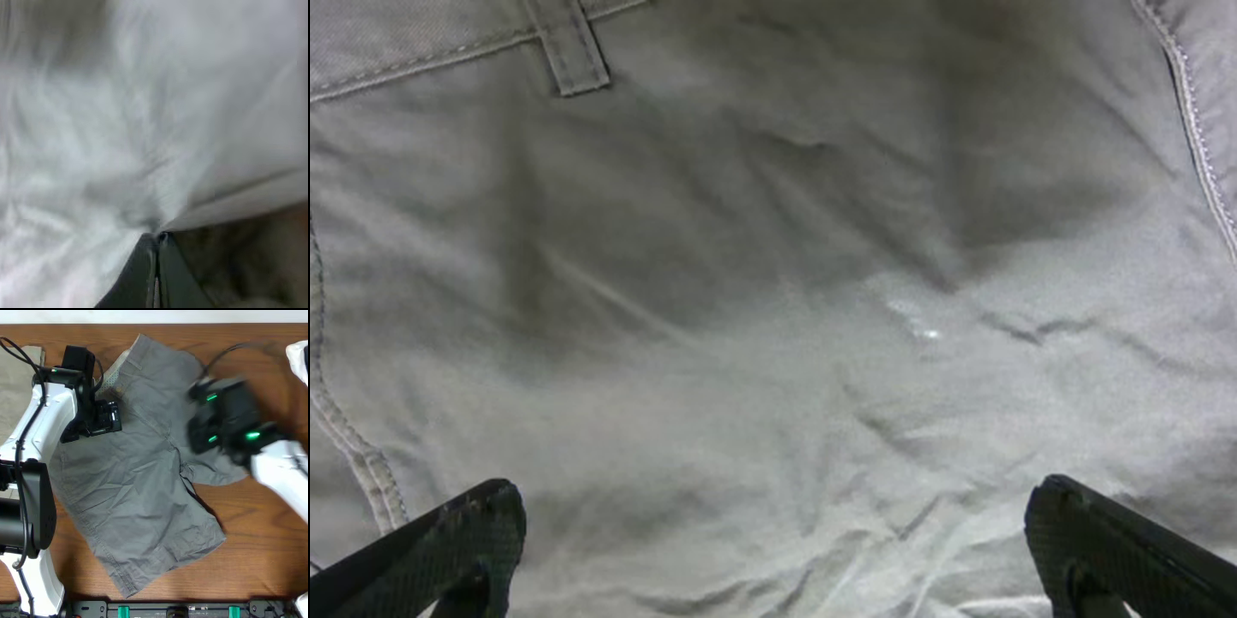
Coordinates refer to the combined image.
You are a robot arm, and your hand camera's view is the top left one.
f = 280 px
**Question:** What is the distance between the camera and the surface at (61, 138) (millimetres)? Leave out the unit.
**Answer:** 241

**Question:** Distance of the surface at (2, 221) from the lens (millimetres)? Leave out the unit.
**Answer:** 236

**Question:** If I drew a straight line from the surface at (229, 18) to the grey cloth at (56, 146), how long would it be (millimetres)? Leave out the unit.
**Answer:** 184

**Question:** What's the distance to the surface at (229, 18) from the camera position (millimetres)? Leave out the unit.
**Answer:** 233

